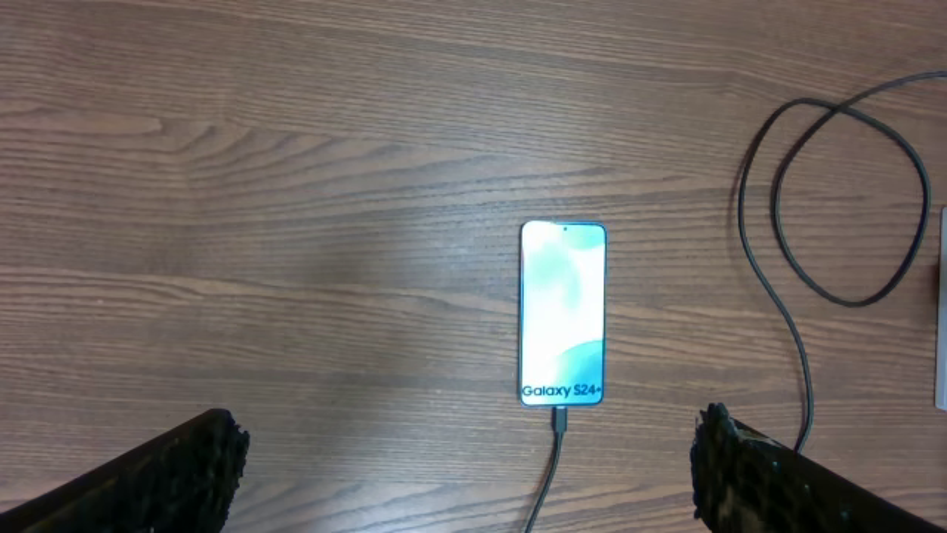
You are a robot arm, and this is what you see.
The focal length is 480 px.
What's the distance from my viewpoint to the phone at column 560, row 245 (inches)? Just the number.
16.3
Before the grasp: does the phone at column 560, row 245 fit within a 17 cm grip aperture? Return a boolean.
true
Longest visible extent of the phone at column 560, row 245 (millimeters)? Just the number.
157
